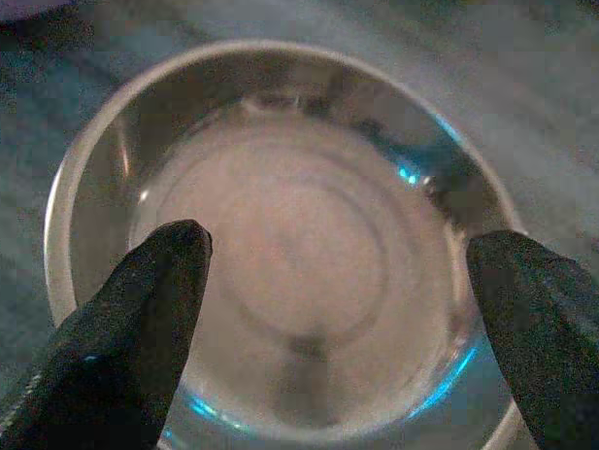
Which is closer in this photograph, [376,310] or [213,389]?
[213,389]

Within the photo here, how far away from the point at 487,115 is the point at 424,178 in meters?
0.088

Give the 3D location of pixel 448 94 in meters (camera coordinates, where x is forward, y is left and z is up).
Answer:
(0.228, -0.086, 0.076)

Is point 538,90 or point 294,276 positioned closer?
point 294,276

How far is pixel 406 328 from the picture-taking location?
15.7 centimetres

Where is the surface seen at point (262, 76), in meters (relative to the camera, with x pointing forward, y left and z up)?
(0.154, 0.015, 0.059)

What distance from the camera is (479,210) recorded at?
17.8 centimetres

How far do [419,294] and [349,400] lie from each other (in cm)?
5.3

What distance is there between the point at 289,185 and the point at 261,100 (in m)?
0.036

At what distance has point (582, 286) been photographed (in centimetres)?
6.9

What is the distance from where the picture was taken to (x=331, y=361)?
14.1 cm

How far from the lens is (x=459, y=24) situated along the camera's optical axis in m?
0.262

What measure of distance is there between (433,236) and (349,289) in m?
0.050

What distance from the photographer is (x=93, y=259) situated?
11.2 centimetres

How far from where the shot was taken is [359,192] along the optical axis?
0.551ft

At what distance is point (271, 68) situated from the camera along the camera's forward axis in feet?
0.505

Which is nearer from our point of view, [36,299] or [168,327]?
[168,327]

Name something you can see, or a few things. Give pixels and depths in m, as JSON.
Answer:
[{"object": "steel plate", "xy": [276, 243], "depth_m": 0.149}]
